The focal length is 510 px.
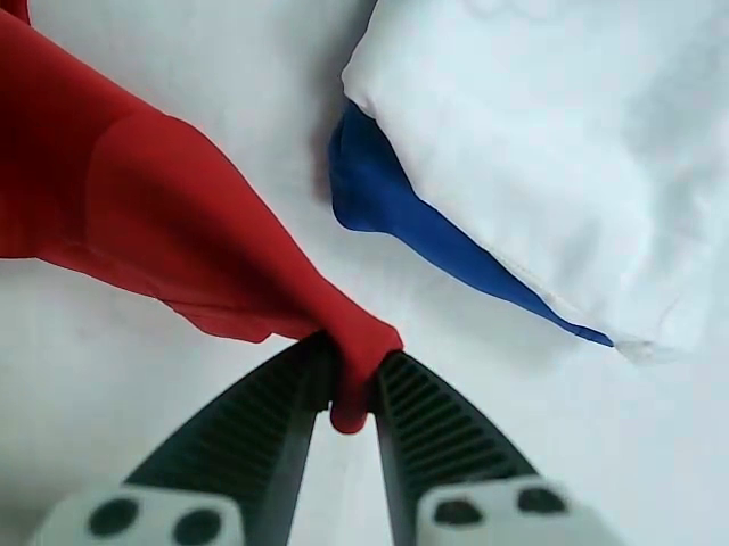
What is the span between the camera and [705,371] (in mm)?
259

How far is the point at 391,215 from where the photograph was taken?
20.0 cm

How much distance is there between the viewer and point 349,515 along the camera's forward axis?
0.817ft

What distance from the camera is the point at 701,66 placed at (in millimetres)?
183

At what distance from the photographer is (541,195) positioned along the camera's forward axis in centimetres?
18.0

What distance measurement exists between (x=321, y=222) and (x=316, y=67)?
65 millimetres

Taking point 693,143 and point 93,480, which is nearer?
point 693,143

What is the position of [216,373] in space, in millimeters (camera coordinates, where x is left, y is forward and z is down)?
(72, 233, 45)

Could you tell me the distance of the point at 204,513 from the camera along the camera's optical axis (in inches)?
2.83

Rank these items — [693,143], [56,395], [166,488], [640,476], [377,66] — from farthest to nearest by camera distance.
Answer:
[640,476]
[56,395]
[693,143]
[377,66]
[166,488]

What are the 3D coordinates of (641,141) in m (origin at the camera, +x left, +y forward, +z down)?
(-0.098, 0.190, -0.049)

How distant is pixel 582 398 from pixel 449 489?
7.80 inches

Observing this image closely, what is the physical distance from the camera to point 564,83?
18.0cm

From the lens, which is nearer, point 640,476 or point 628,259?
point 628,259

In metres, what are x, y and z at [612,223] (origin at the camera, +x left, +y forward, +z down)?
(-0.086, 0.186, -0.018)

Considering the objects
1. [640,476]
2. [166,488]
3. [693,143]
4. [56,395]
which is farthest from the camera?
[640,476]

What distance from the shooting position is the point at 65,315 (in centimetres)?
22.2

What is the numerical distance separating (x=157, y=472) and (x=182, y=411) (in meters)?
0.16

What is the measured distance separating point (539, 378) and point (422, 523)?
19.2 cm

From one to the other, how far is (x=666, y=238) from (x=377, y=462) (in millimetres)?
159

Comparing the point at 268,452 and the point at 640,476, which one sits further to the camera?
the point at 640,476

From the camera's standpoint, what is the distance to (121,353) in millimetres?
227

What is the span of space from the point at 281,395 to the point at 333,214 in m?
0.13
